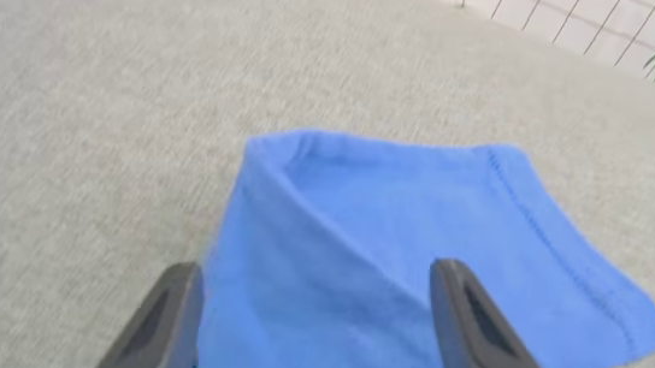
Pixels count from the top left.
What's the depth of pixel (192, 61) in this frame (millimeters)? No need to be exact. 269
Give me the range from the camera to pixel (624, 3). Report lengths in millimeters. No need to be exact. 863
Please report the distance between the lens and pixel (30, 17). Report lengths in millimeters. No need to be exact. 270
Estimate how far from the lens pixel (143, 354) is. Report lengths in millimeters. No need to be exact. 83
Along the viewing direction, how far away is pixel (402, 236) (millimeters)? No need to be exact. 212
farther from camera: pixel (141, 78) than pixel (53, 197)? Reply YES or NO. YES
